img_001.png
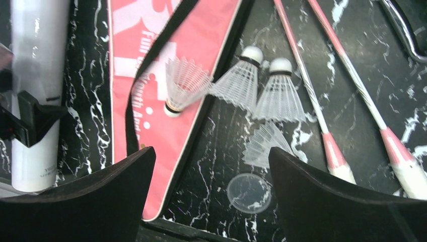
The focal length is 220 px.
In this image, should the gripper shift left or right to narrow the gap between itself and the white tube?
Left

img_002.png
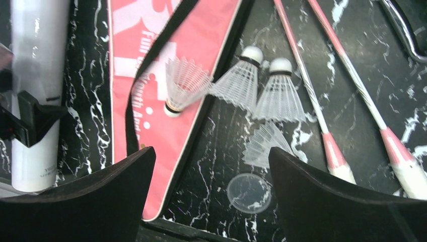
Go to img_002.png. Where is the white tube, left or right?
Left

